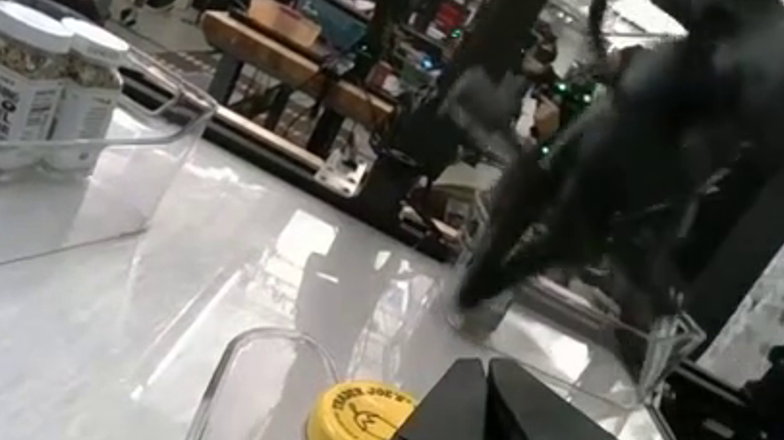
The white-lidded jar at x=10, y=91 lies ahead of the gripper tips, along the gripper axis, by 32 cm.
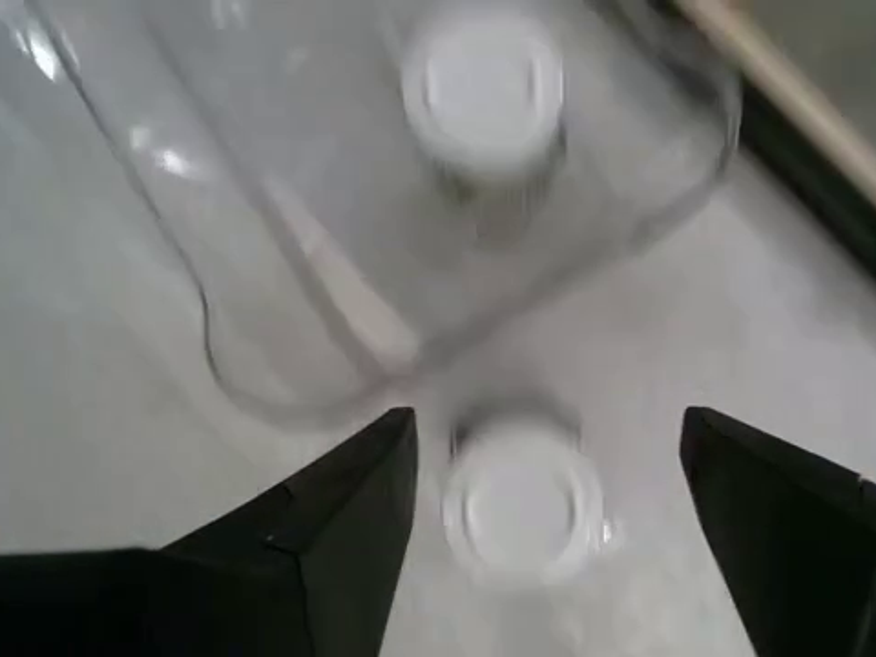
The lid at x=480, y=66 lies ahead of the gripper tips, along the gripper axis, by 8 cm.
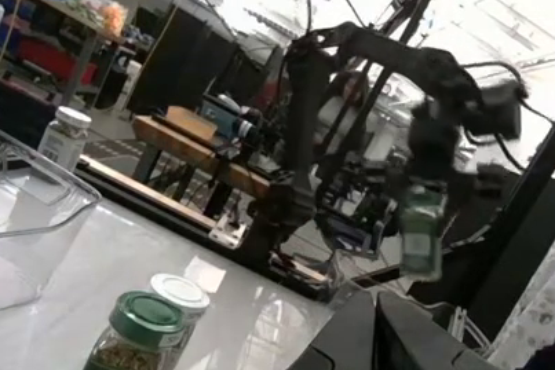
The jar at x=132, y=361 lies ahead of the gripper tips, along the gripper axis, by 13 cm.
